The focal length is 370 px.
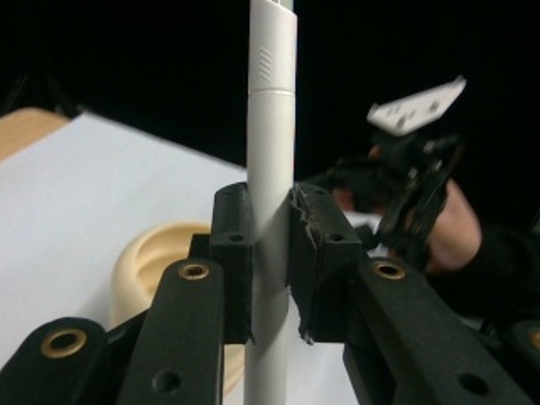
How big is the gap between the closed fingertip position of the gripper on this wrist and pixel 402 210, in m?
0.208

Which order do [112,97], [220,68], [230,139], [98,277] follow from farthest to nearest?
[112,97], [230,139], [220,68], [98,277]

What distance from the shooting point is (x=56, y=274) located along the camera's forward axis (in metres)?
0.301

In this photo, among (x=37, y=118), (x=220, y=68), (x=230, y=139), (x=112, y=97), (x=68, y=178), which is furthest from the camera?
(x=112, y=97)

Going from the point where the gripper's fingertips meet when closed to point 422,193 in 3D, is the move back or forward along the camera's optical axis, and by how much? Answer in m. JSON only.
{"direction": "forward", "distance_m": 0.191}

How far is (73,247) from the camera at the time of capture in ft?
1.081

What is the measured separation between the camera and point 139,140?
510 millimetres

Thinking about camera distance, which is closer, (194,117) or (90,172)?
(90,172)

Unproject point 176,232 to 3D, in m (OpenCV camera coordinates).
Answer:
(-0.067, 0.021, 0.253)

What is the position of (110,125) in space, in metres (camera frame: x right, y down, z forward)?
(-0.238, -0.115, 0.522)

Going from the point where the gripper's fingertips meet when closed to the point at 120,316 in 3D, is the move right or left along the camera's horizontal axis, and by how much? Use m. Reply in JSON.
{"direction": "left", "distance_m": 0.086}

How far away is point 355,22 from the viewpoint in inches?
35.82

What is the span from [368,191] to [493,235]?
0.141m

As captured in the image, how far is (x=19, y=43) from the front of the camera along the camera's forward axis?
47.03 inches

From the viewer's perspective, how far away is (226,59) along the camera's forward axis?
3.367 feet

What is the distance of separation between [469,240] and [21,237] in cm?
42.1

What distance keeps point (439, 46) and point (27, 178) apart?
89.8 cm

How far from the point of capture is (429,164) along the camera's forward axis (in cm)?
30.8

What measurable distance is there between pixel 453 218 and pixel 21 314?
37.2 centimetres

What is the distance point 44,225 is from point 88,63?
1100 millimetres

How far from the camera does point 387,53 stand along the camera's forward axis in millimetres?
919

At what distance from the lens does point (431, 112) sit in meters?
0.300

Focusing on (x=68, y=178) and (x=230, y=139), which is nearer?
(x=68, y=178)

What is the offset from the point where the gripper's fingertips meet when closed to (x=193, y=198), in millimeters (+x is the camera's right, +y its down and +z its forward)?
(-94, -12, 328)

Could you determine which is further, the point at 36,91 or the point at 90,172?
the point at 36,91

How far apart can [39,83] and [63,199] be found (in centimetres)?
120.2

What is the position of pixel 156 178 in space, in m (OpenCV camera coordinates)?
(-0.145, -0.031, 0.452)
